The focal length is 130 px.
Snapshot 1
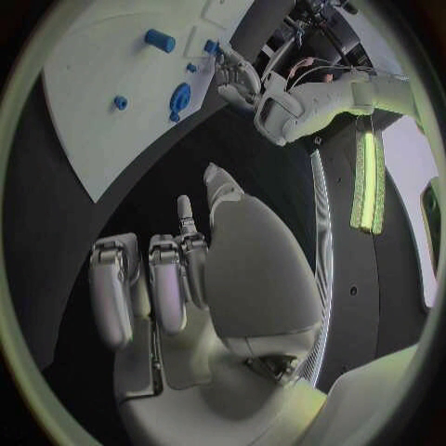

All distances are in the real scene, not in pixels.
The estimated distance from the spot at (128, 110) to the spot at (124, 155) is 7.9 cm.
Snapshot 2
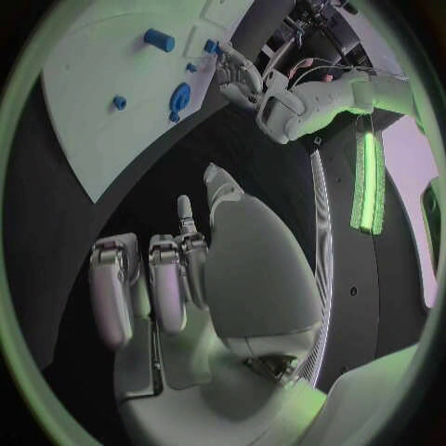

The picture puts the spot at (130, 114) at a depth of 14.1 cm.
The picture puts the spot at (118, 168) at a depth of 19.1 cm.
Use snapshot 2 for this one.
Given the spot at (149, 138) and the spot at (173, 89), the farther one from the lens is the spot at (149, 138).
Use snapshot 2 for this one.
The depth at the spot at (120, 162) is 18.7 cm.
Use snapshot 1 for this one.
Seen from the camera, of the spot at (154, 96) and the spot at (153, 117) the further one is the spot at (153, 117).
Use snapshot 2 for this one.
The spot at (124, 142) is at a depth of 16.8 cm.
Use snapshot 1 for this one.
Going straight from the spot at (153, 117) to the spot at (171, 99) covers 5.2 cm.
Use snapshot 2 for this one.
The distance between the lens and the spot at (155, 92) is 15.8 cm.
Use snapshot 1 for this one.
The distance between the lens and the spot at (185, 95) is 22.2 cm.
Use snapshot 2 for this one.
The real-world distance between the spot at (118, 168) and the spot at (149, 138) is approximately 9.3 cm.
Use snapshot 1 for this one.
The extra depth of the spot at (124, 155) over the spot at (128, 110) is 5.5 cm.
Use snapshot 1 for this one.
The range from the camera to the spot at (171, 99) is 20.9 cm.
